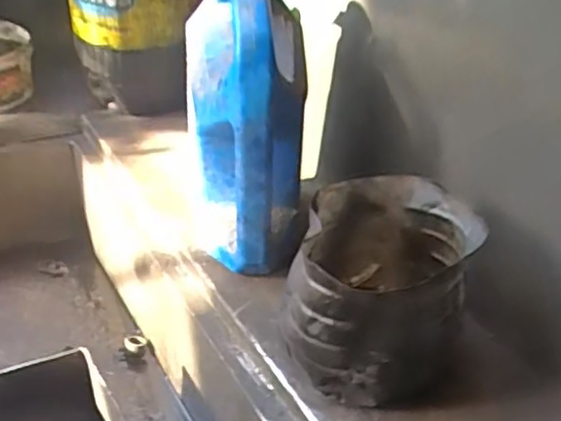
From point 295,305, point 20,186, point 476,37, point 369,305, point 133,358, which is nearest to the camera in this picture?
point 369,305

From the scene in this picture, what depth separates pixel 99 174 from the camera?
100.9 centimetres

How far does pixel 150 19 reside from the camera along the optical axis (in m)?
0.93

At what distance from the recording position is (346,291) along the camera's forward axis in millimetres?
508

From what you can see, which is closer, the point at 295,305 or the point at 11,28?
the point at 295,305

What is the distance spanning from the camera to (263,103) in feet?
1.93

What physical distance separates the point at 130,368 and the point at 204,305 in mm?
244

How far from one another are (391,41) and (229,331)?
0.38 metres

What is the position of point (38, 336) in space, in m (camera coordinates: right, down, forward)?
(-0.354, 0.185, 0.914)

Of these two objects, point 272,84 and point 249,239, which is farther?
point 249,239

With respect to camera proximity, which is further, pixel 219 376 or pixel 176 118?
pixel 176 118

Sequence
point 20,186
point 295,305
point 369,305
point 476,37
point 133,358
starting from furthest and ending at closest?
1. point 20,186
2. point 133,358
3. point 476,37
4. point 295,305
5. point 369,305

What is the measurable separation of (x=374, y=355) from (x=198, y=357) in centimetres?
28.3

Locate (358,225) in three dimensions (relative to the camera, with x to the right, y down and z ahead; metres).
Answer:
(0.077, 0.016, 0.643)

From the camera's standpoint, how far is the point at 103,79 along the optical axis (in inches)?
40.95

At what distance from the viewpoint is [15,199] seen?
41.17 inches

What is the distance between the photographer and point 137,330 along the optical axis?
0.94 m

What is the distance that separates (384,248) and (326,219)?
0.07 metres

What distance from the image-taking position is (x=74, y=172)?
104.7cm

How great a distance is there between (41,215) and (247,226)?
0.52m

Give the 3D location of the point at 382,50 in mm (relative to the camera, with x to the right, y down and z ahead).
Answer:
(117, -180, 784)

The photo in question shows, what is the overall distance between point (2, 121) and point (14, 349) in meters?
0.36

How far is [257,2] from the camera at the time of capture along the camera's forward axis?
0.60 meters
